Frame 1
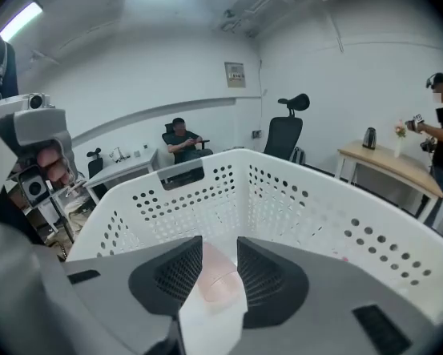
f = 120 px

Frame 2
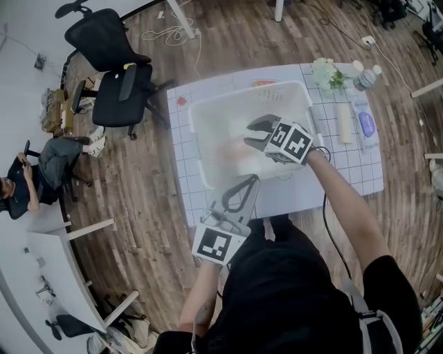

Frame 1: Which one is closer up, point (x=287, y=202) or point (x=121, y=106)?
point (x=287, y=202)
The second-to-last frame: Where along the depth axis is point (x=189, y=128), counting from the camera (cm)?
220 cm
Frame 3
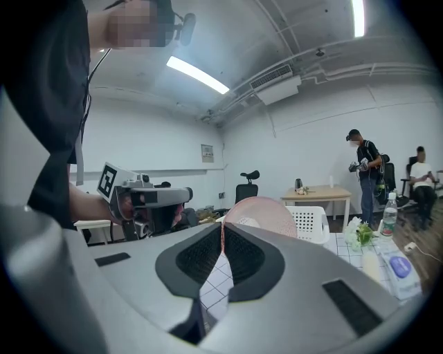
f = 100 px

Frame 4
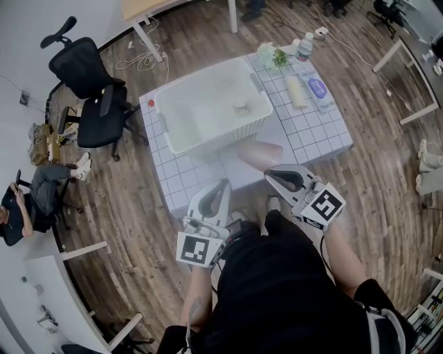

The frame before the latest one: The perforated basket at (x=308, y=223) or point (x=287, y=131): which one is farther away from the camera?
point (x=287, y=131)
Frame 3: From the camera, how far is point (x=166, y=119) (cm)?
224 cm
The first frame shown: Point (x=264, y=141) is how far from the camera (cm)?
293 cm
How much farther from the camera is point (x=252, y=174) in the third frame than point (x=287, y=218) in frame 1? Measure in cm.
130 cm
